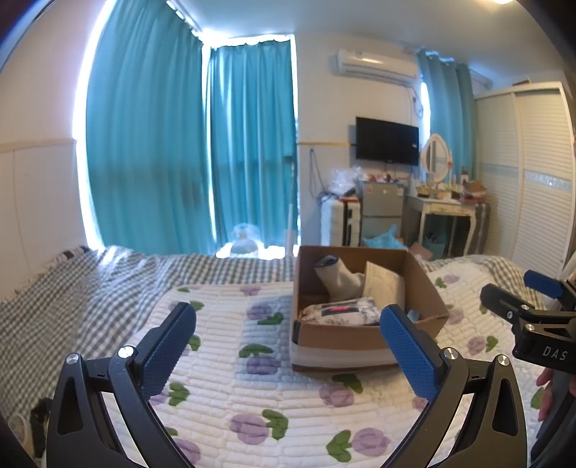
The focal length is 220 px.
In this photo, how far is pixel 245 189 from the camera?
2213 mm

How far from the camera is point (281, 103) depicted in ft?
6.33

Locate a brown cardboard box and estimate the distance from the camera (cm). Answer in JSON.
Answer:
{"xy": [346, 338], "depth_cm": 23.7}

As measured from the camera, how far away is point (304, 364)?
0.27m

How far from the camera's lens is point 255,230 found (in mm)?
2134

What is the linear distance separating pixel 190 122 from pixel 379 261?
1.94 metres

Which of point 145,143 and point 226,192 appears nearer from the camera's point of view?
point 145,143

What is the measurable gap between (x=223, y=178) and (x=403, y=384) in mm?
2245

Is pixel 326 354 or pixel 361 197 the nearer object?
pixel 326 354

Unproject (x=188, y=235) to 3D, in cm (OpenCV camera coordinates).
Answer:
(-80.9, -5.5, 172.7)

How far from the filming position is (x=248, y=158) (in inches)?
82.70

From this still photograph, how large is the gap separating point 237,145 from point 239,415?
2.25 m

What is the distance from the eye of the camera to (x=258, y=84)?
1.84 meters

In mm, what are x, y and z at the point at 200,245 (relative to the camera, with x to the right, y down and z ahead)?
(-787, 26, 1946)

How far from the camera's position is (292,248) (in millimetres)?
2243

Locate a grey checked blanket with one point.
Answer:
(90, 288)

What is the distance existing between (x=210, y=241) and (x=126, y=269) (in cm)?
170.0

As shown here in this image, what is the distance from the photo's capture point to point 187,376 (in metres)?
0.25
